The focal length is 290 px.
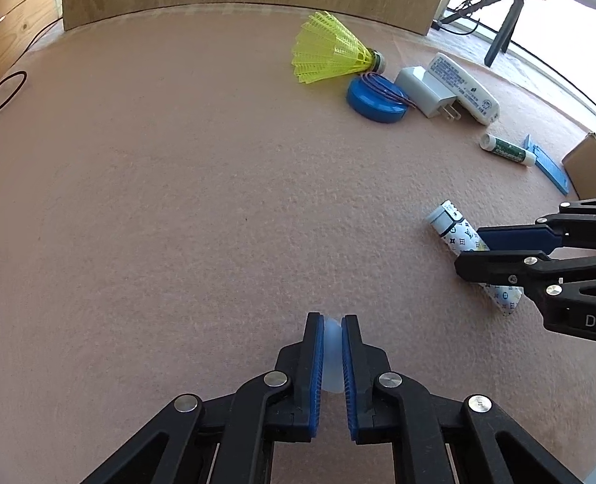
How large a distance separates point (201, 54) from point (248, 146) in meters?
0.134

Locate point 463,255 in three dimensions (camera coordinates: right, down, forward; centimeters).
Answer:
(9.3, 0.7, 14.5)

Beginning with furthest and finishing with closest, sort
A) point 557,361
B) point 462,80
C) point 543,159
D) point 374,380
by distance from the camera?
point 543,159
point 462,80
point 557,361
point 374,380

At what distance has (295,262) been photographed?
0.148 meters

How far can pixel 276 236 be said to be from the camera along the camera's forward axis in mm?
152

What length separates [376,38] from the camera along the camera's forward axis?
27.8 centimetres

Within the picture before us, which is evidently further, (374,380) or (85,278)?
(85,278)

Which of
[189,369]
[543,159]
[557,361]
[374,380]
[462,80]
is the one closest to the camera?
[374,380]

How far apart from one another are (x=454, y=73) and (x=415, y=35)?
18.3 cm

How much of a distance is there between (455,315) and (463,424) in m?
0.106

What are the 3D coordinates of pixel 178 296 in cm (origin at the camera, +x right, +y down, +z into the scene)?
(-5.9, 2.6, 13.2)

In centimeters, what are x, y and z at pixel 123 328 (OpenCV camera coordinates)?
(-8.7, 4.1, 12.1)

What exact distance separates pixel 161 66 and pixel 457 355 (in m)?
0.314

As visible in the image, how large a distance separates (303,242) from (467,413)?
0.376 ft

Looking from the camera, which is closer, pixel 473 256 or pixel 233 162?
pixel 473 256

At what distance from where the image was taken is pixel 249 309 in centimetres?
13.5

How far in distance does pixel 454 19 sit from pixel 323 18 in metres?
0.383

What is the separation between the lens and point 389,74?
0.791 ft

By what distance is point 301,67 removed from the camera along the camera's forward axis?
20.8 cm

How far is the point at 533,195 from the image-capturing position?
0.207 meters

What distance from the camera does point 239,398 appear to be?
0.066 m

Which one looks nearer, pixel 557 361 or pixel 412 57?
pixel 557 361

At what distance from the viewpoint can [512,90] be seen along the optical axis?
0.997 ft
